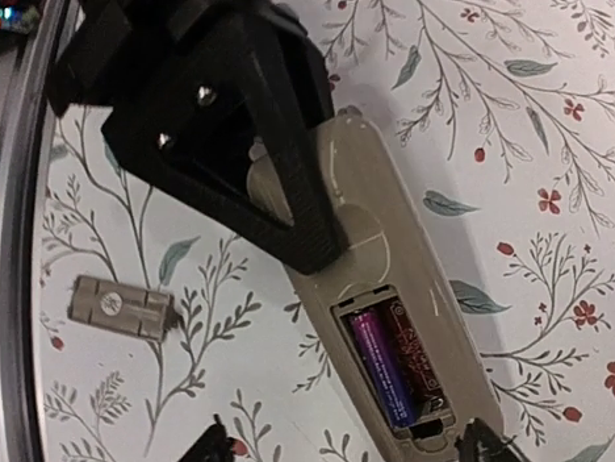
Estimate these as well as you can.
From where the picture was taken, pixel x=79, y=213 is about twenty-two centimetres away.
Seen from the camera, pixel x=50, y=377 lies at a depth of nineteen centimetres.
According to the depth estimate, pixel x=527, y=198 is twenty centimetres from the camera.
